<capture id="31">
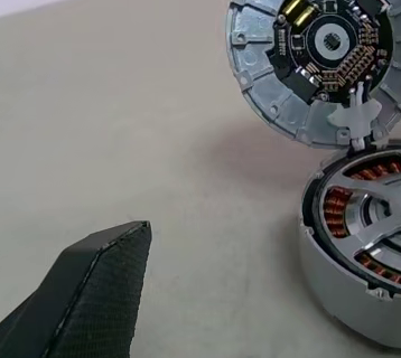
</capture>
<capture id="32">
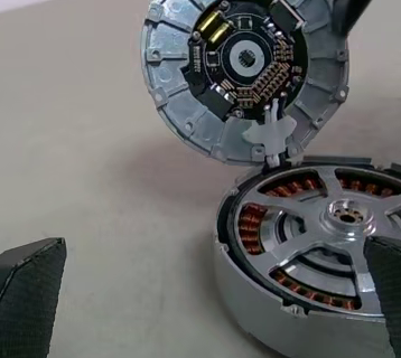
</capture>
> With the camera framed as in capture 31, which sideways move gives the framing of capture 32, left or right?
right
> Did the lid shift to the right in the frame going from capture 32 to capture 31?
yes
